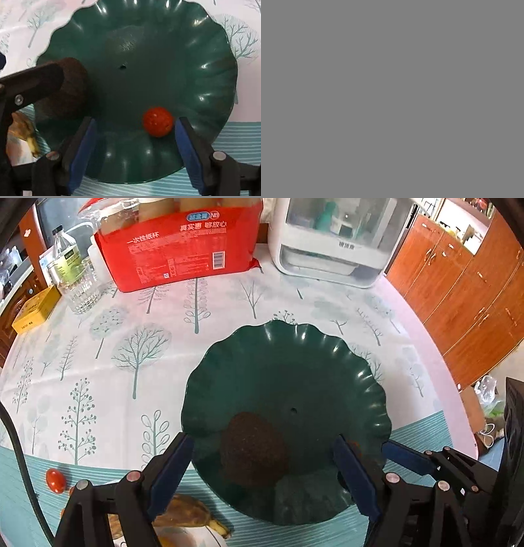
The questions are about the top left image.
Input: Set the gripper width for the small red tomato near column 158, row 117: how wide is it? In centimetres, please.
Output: About 2.9 cm, judging by the image.
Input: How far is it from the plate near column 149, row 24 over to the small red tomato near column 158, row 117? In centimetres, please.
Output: About 12.5 cm, straight-line.
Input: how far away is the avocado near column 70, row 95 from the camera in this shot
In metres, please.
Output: The camera is 0.159 m from the avocado near column 70, row 95.
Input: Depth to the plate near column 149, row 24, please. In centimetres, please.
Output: The camera is 22.7 cm from the plate near column 149, row 24.
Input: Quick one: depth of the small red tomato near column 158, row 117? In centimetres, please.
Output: It's 15.5 cm away.
